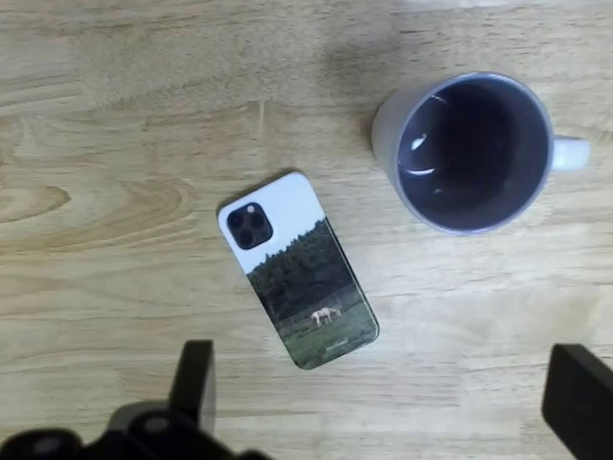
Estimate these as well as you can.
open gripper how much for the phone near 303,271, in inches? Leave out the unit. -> 2.9
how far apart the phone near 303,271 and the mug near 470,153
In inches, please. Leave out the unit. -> 5.7
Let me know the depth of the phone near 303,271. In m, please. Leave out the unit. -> 0.471
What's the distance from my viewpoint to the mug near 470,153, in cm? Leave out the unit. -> 42.9
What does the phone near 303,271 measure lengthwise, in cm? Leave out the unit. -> 15.3
